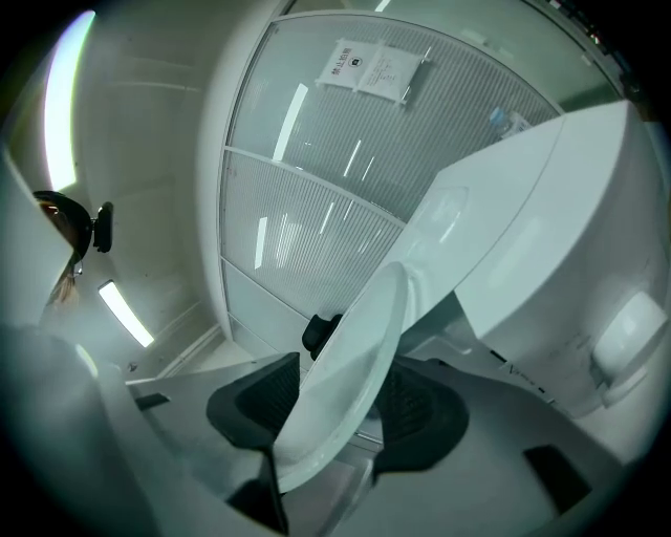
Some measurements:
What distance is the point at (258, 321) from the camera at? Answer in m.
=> Approx. 1.799 meters
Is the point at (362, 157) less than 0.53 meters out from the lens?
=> No
